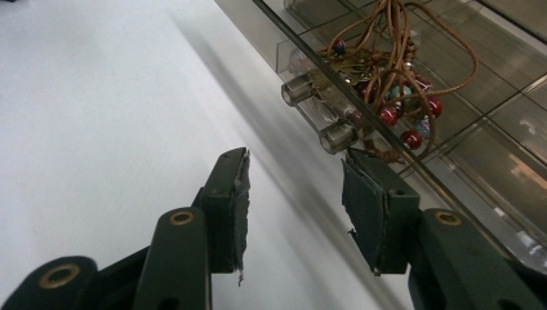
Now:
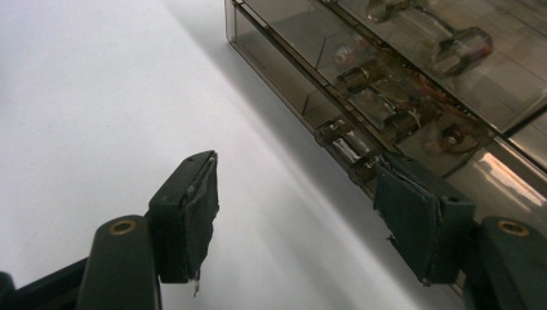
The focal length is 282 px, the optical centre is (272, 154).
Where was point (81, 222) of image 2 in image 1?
[172, 151]
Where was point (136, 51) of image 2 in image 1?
[202, 15]
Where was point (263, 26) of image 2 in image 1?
out of view
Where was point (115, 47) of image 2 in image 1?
[184, 12]
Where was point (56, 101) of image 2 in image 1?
[139, 55]
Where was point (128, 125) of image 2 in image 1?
[203, 76]
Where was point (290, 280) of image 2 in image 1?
hidden
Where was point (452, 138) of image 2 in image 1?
moved
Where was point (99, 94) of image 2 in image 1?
[175, 51]
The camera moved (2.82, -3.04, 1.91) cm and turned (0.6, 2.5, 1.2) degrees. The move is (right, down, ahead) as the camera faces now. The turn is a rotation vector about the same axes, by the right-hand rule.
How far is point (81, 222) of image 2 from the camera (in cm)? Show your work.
Match in image 1: (172, 151)
Lens distortion: small
Without the rotation = (172, 151) rotated by (-0.6, -2.5, -1.2) degrees = (158, 156)
Disparity in x = 158 - 81 = 77 px
Pixels from centre = 158 - 272 = -114 px
Depth = (focal length * move right - pixels from centre * move ahead) / disparity = (282 * 2.82 - (-114) * 1.91) / 77 = (795.24 - (-217.74)) / 77 = 1012.98 / 77 = 13.2 cm
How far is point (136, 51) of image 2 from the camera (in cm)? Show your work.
Match in image 1: (202, 15)
Lens distortion: small
Without the rotation = (202, 15) rotated by (-0.6, -2.5, -1.2) degrees = (186, 19)
Disparity in x = 186 - 136 = 50 px
Pixels from centre = 186 - 272 = -86 px
Depth = (focal length * move right - pixels from centre * move ahead) / disparity = (282 * 2.82 - (-86) * 1.91) / 50 = (795.24 - (-164.26)) / 50 = 959.5 / 50 = 19.2 cm
